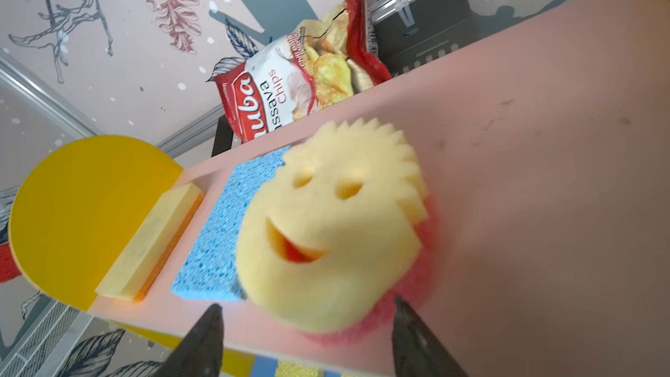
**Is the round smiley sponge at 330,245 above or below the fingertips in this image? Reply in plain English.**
In the image, the round smiley sponge at 330,245 is above the fingertips.

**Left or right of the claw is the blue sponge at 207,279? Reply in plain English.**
The blue sponge at 207,279 lies to the gripper's left.

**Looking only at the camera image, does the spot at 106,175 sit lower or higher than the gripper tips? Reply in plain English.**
In the camera image, the spot at 106,175 appears higher than the gripper tips.

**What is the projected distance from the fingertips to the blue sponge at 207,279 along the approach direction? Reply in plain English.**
Projected onto the approach axis, the distance from the fingertips to the blue sponge at 207,279 comes to 7.2 centimeters.

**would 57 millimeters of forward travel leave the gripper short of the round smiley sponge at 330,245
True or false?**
false

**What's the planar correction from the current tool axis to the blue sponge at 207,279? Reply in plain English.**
To line the gripper up with the blue sponge at 207,279 in its own frame, it should move 7.0 centimeters to the left and 6.7 centimeters down.

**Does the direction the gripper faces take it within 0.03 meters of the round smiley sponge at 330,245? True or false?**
true

